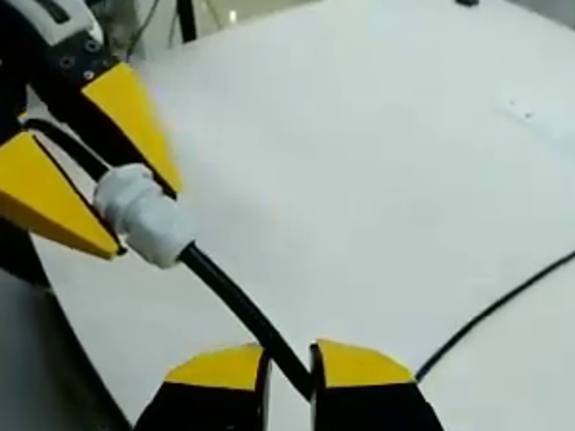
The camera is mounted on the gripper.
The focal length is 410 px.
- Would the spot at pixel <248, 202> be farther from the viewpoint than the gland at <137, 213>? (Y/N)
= Y
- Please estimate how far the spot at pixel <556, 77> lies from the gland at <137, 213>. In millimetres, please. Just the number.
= 772
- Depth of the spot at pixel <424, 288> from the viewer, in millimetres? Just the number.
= 330
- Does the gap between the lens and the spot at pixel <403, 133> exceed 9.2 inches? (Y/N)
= Y
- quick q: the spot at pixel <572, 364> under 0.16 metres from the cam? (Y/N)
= N
